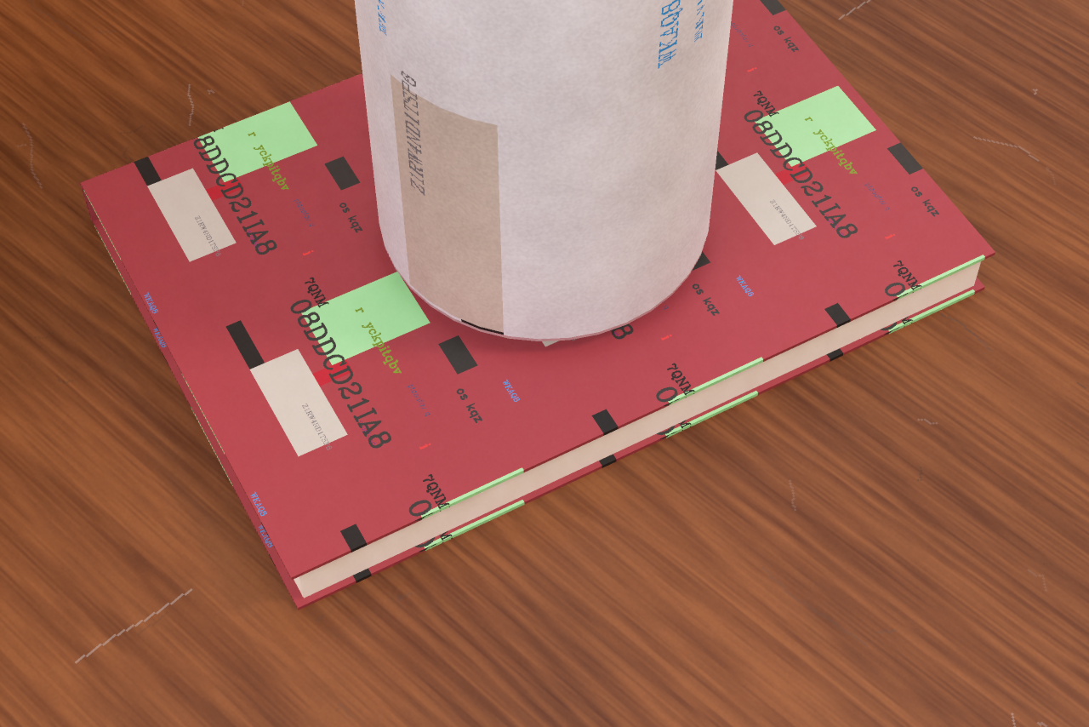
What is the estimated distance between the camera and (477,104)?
0.36 m

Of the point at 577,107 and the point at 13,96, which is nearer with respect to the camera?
the point at 577,107

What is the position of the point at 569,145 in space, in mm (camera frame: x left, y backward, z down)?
(-5, -365, -41)

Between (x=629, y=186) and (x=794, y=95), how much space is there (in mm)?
97

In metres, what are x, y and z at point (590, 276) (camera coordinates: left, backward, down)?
(-0.009, -0.399, -0.018)

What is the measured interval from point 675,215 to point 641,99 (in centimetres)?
4.4

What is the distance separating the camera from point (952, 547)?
0.41 m

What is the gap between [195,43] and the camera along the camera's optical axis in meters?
0.49

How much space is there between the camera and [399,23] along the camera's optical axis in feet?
1.16

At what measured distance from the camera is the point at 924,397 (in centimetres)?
42.9

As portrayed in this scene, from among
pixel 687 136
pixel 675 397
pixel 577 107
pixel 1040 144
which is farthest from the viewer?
pixel 1040 144

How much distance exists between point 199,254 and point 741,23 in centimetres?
14.4

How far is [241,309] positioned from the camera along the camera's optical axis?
1.396ft

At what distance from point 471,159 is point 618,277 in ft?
0.16

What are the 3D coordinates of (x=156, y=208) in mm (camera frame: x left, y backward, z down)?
(88, -442, -35)

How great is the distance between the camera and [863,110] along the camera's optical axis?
1.506ft

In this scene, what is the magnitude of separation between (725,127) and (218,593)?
6.29 inches

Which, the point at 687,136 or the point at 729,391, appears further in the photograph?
the point at 729,391

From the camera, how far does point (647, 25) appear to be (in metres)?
0.34

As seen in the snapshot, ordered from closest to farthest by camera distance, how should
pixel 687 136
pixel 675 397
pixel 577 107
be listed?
pixel 577 107, pixel 687 136, pixel 675 397

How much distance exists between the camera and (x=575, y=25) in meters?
0.34

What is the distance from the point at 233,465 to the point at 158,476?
0.93 inches

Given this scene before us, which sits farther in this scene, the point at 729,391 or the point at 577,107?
the point at 729,391
